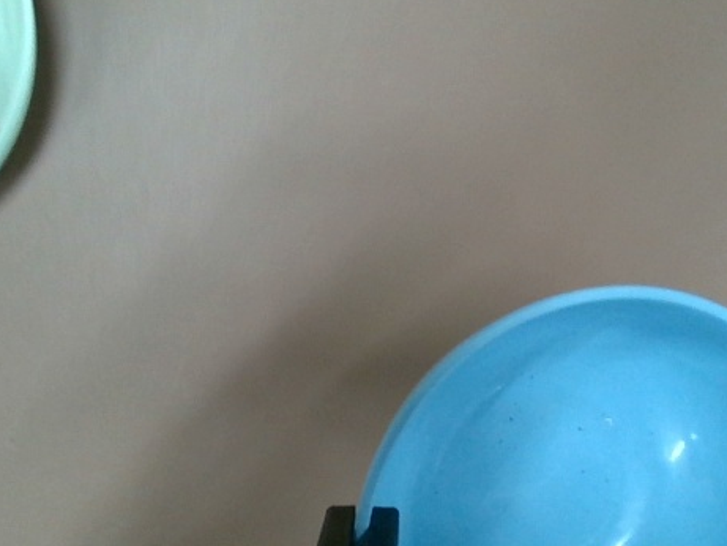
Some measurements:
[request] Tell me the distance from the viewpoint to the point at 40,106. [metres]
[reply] 0.281 metres
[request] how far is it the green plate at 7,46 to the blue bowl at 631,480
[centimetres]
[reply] 28.9 centimetres
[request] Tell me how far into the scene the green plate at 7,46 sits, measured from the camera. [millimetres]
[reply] 263 millimetres
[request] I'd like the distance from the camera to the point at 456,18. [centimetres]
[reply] 31.1 centimetres
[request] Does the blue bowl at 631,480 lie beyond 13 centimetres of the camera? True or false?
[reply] true
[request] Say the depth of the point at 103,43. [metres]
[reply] 0.282 metres
